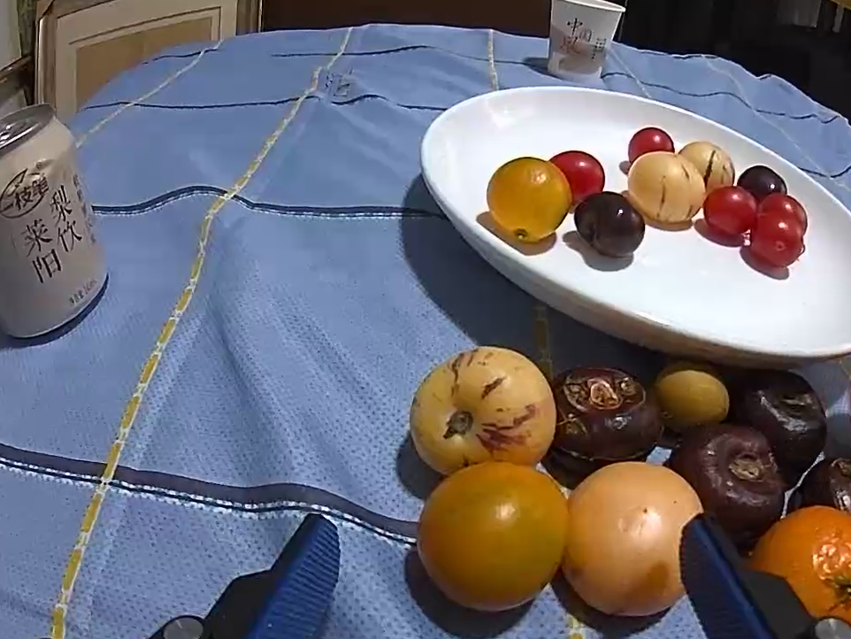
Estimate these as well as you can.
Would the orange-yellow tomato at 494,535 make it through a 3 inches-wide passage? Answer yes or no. yes
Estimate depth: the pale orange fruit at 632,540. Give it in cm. 13.2 centimeters
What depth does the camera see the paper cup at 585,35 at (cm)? 43.0 centimeters
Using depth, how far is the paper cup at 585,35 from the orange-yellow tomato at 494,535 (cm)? 48.0 centimeters
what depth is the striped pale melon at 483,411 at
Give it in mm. 143 millimeters
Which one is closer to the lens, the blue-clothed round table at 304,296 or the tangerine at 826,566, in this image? the tangerine
